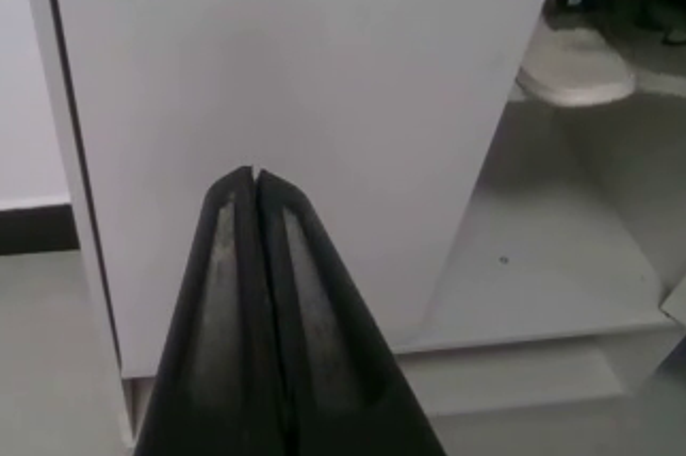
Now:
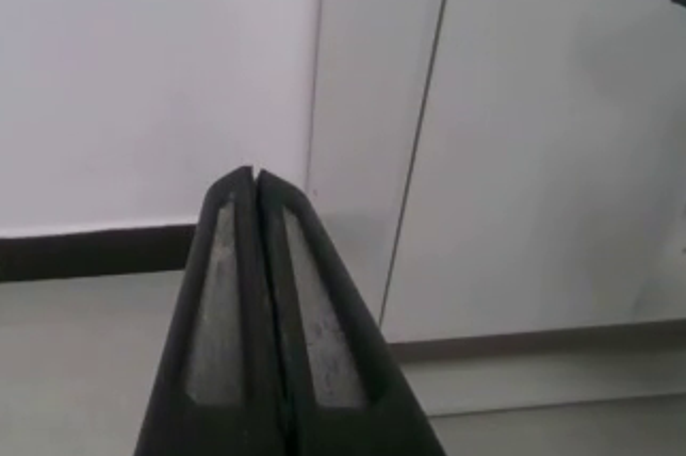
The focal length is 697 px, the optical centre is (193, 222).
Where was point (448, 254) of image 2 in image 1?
[159, 287]
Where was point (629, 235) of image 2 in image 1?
[387, 263]
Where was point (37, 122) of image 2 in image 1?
out of view
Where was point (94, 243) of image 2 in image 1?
out of view
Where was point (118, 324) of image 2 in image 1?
out of view
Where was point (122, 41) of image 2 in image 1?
out of view
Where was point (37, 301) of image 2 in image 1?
out of view
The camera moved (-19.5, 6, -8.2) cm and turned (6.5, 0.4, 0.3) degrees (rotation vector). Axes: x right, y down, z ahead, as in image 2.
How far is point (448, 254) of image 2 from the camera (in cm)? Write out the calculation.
In image 1: (159, 287)
Lens distortion: small
Without the rotation = (159, 287) rotated by (-6.5, -0.4, -0.3) degrees = (154, 368)
Parallax in x = 154 - 448 = -294 px
Pixels from centre = 154 - 193 = -39 px
Depth = (focal length * move right - pixels from centre * move ahead) / parallax = (697 * (-19.5) - (-39) * (-8.2)) / (-294) = (-13591.5 - 319.8) / (-294) = -13911.3 / (-294) = 47.3 cm
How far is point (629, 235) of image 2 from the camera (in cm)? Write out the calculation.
In image 1: (387, 263)
Lens distortion: too large to triangulate
Estimated depth ≈ 48.0 cm
